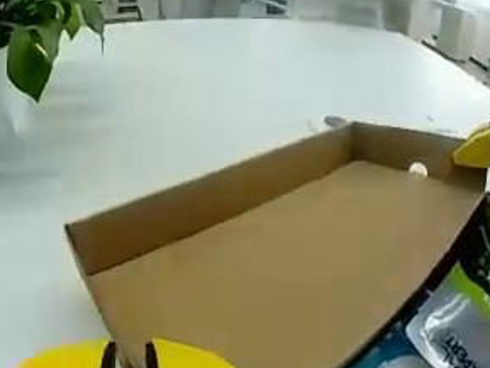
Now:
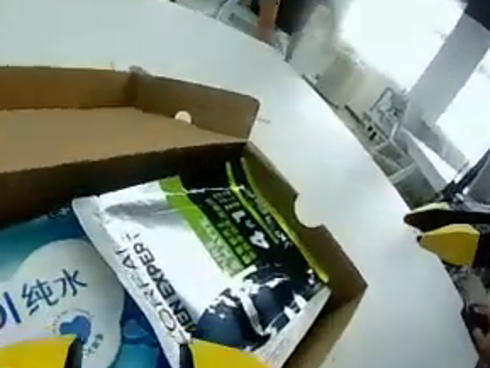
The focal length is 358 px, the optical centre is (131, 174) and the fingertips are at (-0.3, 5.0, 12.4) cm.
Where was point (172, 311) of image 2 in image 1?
out of view
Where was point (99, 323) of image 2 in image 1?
out of view
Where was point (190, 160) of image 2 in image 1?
[462, 240]
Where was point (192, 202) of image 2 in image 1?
[472, 281]
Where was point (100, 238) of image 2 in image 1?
[427, 348]
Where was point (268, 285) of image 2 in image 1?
out of view
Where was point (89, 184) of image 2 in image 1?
[409, 306]
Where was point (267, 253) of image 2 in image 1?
out of view
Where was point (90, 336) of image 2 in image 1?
out of view
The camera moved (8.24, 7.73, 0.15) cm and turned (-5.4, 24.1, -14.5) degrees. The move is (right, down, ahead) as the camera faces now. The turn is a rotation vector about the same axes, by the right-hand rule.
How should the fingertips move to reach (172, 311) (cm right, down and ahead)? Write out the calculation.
Same point in image 1: out of view, so can't triangulate
Estimated depth ≈ 16.3 cm
Right of the camera ≈ 2.0 cm
Down from the camera ≈ 6.6 cm
Offset = (right, down, depth) − fingertips = (2.0, 6.6, 16.3) − (-0.3, 5.0, 12.4) = (2.3, 1.6, 3.9) cm
Between the fingers? no
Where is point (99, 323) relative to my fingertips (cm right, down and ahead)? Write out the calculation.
Same point in image 1: out of view, so can't triangulate
Estimated depth ≈ 16.3 cm
Right of the camera ≈ -1.6 cm
Down from the camera ≈ 7.2 cm
Offset = (right, down, depth) − fingertips = (-1.6, 7.2, 16.3) − (-0.3, 5.0, 12.4) = (-1.3, 2.2, 3.9) cm
Between the fingers? no
